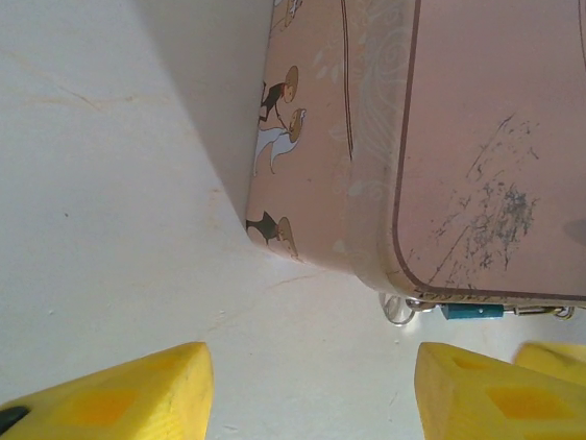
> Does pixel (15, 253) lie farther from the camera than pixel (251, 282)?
No.
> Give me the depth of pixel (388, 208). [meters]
0.080 m.
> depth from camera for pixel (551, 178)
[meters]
0.108 m.
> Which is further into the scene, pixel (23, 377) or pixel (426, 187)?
Pixel (23, 377).
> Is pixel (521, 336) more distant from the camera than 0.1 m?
Yes.
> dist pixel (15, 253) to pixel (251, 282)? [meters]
0.078 m.
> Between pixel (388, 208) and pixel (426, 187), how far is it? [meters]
0.011 m.
